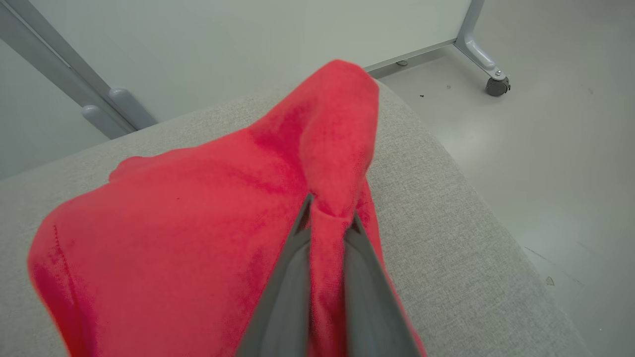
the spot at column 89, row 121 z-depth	50.0 cm.
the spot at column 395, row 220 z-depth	18.6 cm.
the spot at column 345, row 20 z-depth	56.9 cm.
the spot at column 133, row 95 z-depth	51.5 cm.
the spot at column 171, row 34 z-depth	45.2 cm.
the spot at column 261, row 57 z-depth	56.2 cm.
